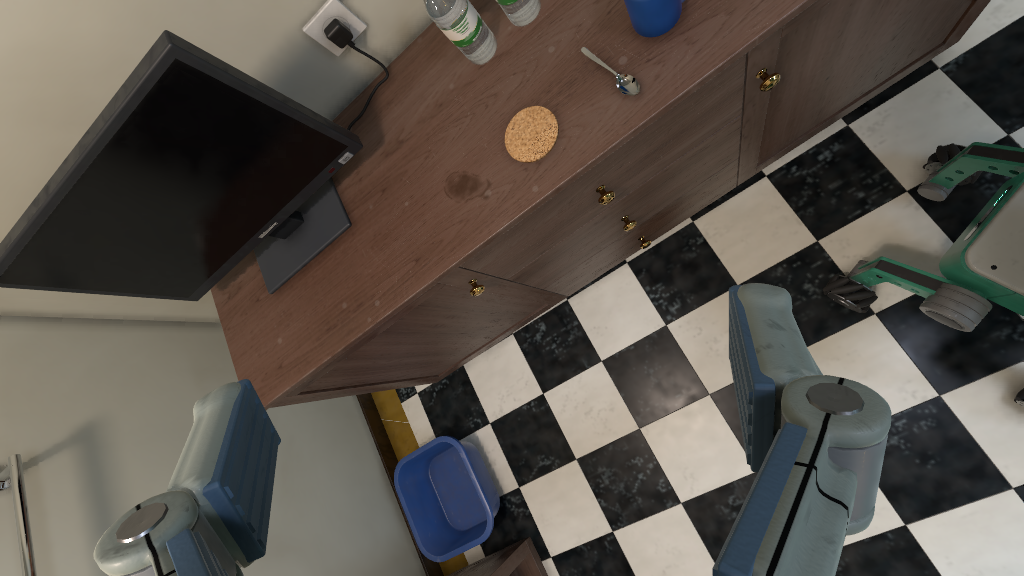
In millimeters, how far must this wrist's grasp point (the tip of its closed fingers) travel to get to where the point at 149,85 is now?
714

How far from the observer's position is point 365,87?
988mm

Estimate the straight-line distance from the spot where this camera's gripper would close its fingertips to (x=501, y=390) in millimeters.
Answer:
1557

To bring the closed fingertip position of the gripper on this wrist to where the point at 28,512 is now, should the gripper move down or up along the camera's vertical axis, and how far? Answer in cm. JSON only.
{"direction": "down", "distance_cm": 40.3}

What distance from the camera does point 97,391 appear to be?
44.24 inches

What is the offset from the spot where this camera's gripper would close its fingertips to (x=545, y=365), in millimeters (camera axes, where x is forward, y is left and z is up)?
(1457, -122, -247)

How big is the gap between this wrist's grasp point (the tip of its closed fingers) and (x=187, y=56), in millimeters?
688

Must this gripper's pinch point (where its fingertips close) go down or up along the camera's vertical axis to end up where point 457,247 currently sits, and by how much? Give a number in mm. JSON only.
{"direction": "up", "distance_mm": 96}

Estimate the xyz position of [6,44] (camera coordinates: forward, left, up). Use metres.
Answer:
(0.644, 0.714, 0.344)

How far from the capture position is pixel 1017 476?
1065 millimetres

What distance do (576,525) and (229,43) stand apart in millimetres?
1546

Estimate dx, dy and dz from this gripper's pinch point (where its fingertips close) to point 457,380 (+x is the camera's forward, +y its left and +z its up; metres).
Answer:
(1.598, 0.200, -0.328)

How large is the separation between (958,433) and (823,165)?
0.755m

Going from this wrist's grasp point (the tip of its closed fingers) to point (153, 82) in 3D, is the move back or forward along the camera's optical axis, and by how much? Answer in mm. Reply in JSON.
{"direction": "forward", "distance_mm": 463}

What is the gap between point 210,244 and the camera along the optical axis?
35.00 inches

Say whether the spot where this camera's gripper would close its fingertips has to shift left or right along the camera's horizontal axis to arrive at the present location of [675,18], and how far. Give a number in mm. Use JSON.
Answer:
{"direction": "right", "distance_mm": 253}

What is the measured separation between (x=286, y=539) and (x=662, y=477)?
1.110 metres

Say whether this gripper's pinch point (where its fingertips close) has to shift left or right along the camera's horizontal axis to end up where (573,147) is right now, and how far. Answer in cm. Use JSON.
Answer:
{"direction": "right", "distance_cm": 10.8}

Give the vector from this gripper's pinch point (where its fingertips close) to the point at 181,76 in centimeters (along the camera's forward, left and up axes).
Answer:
(47.2, 42.8, 29.9)

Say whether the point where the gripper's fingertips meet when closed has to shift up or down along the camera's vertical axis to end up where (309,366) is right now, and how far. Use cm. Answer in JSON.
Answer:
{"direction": "down", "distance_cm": 14.3}
